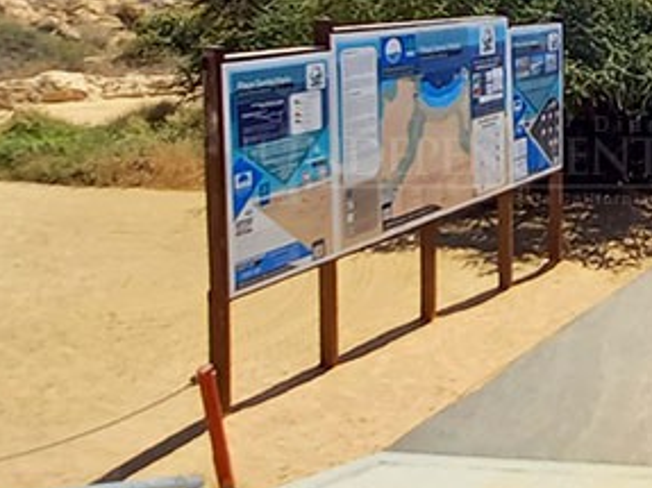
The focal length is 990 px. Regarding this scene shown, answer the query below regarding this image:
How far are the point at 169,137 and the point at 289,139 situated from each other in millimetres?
10342

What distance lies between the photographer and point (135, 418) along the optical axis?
7.43m

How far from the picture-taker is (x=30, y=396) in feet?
26.4

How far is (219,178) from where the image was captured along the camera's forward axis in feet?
21.1

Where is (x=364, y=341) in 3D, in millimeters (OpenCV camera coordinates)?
(347, 804, 8480)

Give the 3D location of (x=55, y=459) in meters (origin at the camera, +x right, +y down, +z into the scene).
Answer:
(-1.69, 1.36, 6.88)

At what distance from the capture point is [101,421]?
7.46 metres

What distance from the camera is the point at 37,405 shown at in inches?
309

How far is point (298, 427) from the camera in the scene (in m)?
6.80

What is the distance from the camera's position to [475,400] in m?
6.91

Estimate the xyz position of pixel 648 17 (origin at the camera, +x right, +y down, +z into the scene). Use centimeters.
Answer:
(400, -282, 1176)

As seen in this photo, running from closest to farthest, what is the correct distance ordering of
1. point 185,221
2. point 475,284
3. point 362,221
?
point 362,221 → point 475,284 → point 185,221

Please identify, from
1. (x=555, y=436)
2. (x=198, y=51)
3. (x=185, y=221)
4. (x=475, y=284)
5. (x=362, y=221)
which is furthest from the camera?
(x=198, y=51)

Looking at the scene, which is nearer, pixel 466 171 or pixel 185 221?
pixel 466 171

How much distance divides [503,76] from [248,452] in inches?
166

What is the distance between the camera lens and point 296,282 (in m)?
10.4

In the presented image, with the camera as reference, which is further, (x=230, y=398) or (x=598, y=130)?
(x=598, y=130)

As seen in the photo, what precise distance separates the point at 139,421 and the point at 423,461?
7.50 feet

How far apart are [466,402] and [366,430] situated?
74 centimetres

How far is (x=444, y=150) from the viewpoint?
8.33 m

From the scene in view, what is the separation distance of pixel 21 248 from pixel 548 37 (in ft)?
21.2

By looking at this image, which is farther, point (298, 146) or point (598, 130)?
point (598, 130)

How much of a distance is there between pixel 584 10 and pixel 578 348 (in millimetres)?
5504
